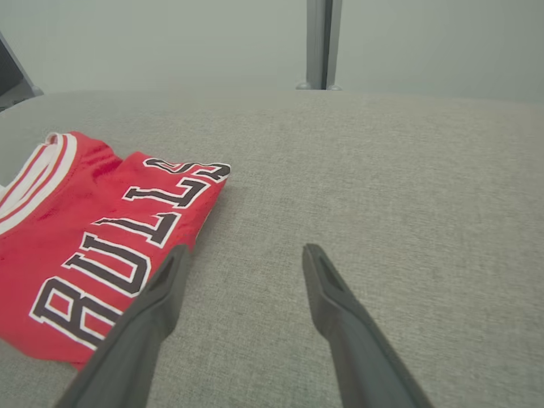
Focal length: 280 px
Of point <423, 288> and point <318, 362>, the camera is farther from point <423, 288>.
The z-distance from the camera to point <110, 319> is 13.6 cm.
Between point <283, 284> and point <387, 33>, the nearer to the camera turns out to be point <283, 284>.
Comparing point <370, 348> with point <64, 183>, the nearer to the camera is point <370, 348>.
